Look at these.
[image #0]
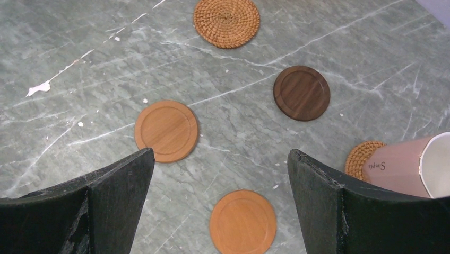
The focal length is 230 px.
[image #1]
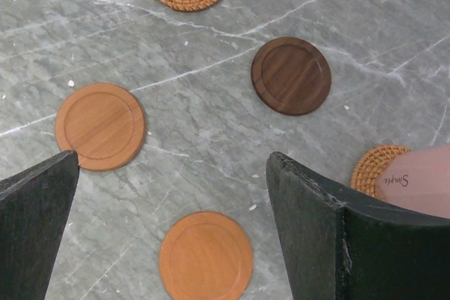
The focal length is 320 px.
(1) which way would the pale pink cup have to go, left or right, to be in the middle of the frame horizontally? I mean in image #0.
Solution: left
